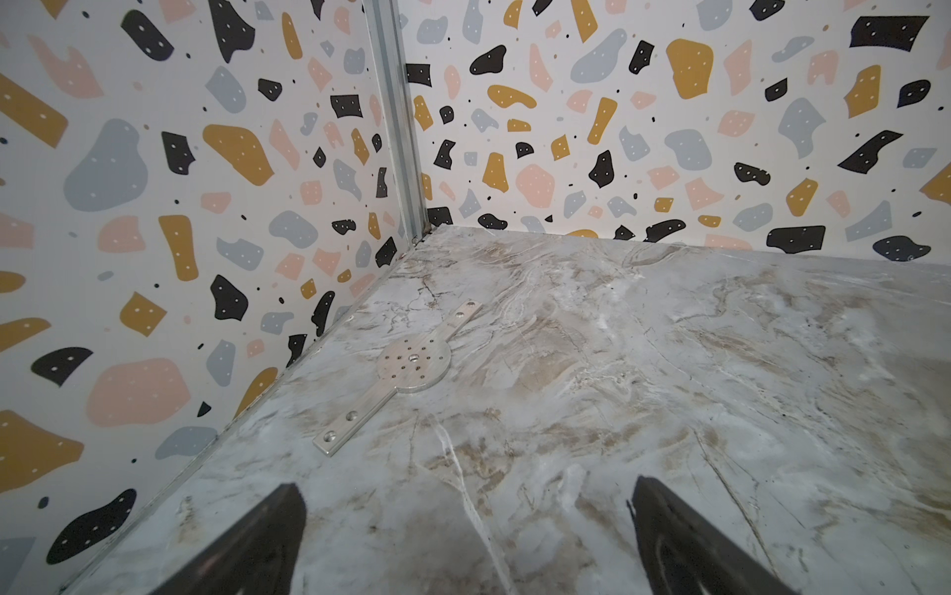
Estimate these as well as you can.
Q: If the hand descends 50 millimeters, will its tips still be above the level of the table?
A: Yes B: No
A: A
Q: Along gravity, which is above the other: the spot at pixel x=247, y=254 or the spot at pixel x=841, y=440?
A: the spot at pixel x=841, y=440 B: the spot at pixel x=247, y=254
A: B
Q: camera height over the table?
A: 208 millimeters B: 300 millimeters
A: A
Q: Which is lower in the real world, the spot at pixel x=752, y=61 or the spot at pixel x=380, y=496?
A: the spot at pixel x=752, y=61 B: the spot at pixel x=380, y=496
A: B
